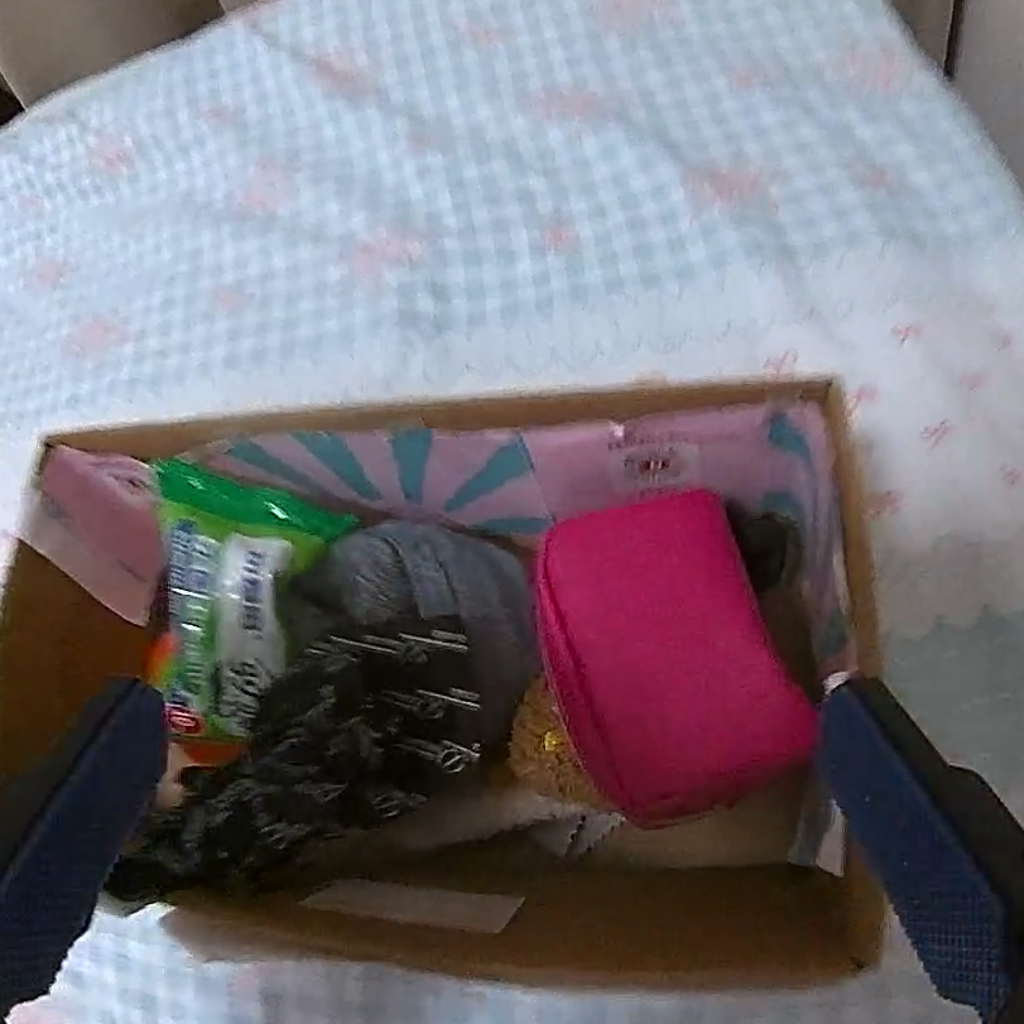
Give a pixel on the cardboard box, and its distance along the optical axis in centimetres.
(549, 946), 18 cm
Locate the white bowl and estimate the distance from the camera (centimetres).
I can't tell, because I don't see any white bowl.
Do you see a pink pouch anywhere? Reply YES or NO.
YES.
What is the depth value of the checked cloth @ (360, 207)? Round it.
43 cm.
